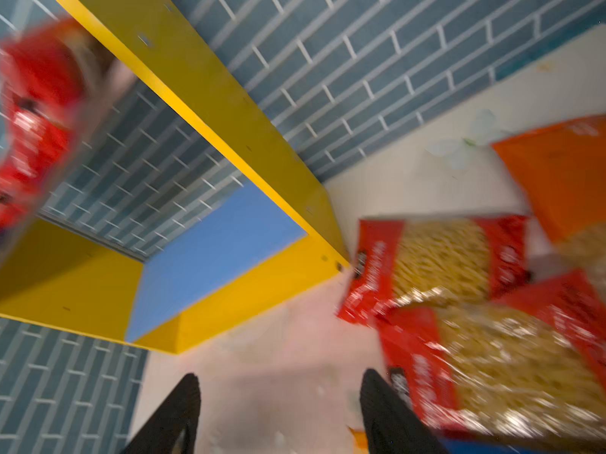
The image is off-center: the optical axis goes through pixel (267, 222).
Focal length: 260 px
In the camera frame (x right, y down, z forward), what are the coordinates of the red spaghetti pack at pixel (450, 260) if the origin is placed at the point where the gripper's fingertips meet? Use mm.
(222, -23, 231)
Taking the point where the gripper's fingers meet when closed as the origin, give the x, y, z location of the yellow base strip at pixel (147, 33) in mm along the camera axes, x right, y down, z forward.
(-119, -229, 145)
